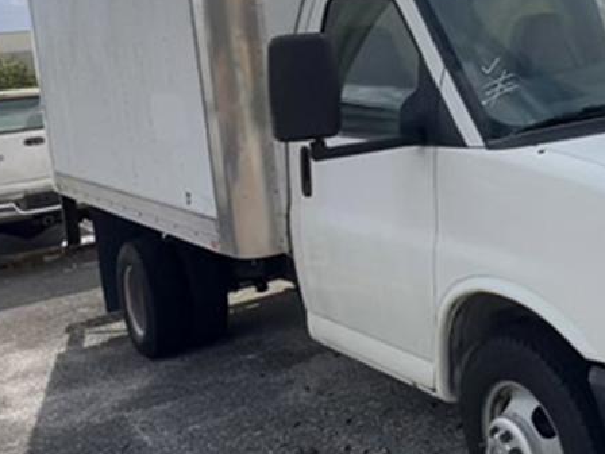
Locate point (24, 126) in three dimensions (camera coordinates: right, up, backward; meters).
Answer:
(-2.94, 1.11, -10.97)

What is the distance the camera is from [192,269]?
19.7ft

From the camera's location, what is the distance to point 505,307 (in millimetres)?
3263

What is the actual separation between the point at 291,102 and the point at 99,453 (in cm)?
250

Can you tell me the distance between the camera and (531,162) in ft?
9.67

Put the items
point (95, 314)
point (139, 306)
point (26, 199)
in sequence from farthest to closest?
point (26, 199)
point (95, 314)
point (139, 306)

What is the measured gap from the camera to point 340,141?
394cm

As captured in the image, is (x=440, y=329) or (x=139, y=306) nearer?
(x=440, y=329)

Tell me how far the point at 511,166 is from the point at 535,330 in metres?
0.54

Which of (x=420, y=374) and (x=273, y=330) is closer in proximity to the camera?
(x=420, y=374)

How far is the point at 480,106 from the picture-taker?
326 centimetres

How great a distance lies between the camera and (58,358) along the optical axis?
6.92 metres

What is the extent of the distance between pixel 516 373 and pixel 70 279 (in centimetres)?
729

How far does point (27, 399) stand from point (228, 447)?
5.92 ft

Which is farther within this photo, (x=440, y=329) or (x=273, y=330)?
(x=273, y=330)

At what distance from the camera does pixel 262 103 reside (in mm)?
4261

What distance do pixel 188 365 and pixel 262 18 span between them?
267 cm

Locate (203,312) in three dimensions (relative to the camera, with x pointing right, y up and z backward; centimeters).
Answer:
(-59, -51, -623)

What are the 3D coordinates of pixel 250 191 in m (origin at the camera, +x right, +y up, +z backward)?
(-0.22, 0.16, -4.32)

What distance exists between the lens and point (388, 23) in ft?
12.3

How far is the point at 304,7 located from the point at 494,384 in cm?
188

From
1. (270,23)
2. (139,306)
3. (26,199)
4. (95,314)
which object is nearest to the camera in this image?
(270,23)

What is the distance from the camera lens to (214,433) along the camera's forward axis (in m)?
5.01
